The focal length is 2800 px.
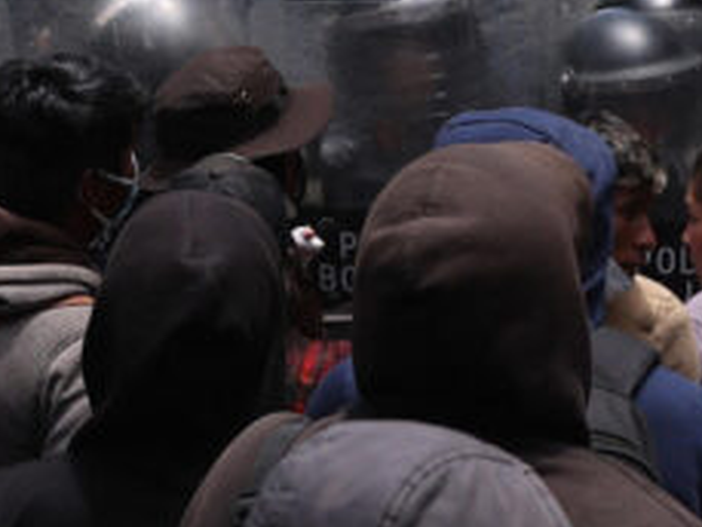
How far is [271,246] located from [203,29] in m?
3.62

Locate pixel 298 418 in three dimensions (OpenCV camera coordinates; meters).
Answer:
(-0.06, 0.17, 3.18)

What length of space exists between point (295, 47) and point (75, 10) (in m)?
0.60

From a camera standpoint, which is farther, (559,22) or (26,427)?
(559,22)

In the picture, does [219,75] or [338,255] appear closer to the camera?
[219,75]

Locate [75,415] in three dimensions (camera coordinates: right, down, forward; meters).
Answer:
(-0.39, 0.21, 3.99)

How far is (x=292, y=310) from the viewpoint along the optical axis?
15.1ft

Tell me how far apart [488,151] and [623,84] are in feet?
12.3

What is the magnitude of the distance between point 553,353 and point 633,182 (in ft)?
6.13

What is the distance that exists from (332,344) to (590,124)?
0.79 m

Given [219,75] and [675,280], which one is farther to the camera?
[675,280]

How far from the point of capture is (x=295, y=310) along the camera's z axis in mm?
4614

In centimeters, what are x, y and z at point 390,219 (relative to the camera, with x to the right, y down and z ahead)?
(4, -5, 291)

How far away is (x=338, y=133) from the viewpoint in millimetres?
6829

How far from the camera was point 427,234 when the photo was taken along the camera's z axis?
2.85 m

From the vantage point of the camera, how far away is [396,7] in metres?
6.96

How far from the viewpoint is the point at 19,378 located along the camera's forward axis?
4033mm

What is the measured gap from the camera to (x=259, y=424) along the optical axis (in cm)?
313

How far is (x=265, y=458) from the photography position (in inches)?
119

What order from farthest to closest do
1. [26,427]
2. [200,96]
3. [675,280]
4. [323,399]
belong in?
[675,280] → [200,96] → [26,427] → [323,399]

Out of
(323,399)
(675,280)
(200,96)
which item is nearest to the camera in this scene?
(323,399)

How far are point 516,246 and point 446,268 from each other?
8 cm

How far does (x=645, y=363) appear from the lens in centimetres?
368
